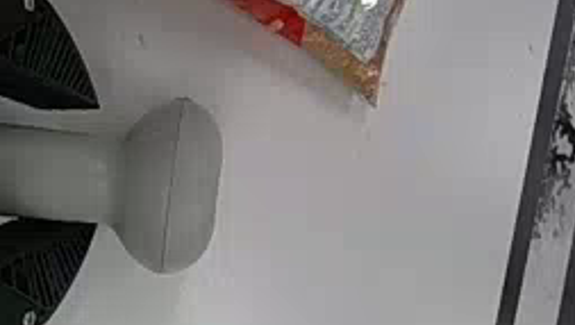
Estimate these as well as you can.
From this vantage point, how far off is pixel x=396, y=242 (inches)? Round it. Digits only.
14
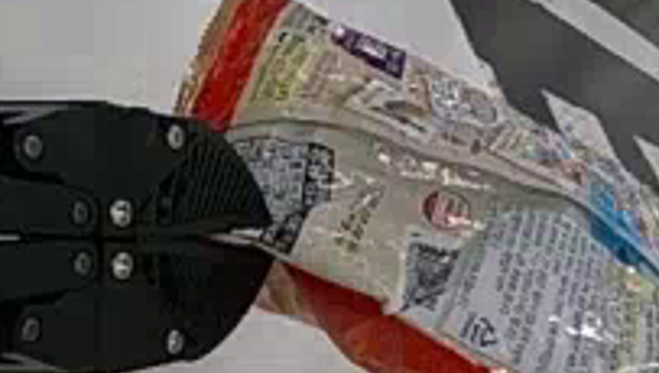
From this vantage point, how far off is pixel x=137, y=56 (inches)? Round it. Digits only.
17
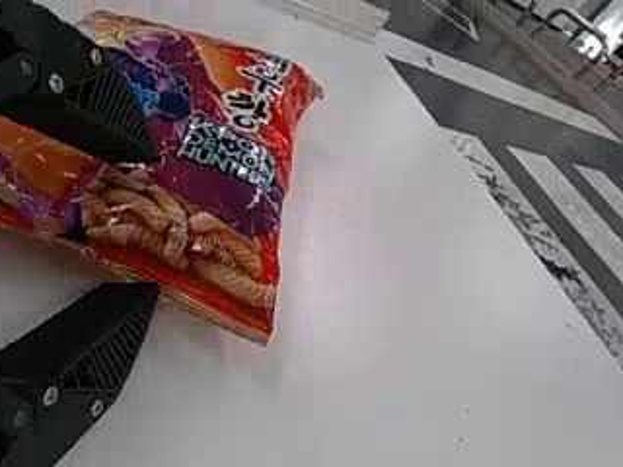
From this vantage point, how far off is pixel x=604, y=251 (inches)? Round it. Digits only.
105
